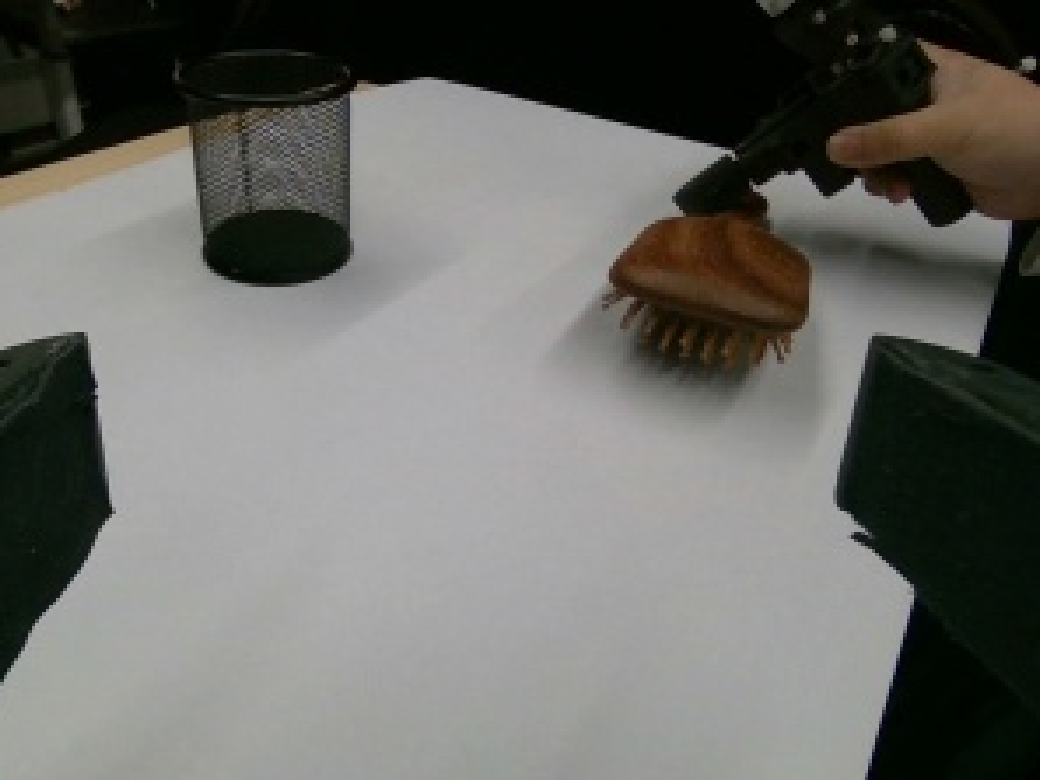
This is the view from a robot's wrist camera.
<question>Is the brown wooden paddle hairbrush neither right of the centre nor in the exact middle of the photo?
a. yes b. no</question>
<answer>b</answer>
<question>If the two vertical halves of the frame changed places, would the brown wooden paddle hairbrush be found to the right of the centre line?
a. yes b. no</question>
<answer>b</answer>
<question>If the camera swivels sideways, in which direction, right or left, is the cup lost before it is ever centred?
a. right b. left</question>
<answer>a</answer>
